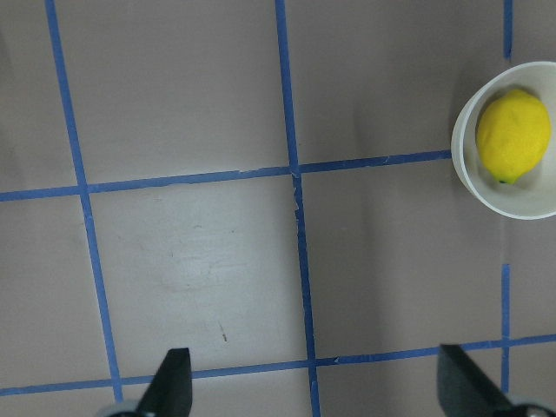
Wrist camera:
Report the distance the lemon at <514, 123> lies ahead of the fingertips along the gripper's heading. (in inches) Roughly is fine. 10
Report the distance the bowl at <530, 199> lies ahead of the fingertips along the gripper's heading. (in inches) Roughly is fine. 11
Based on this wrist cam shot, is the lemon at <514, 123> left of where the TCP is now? no
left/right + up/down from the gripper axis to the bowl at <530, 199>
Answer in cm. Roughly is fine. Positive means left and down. (-25, -4)
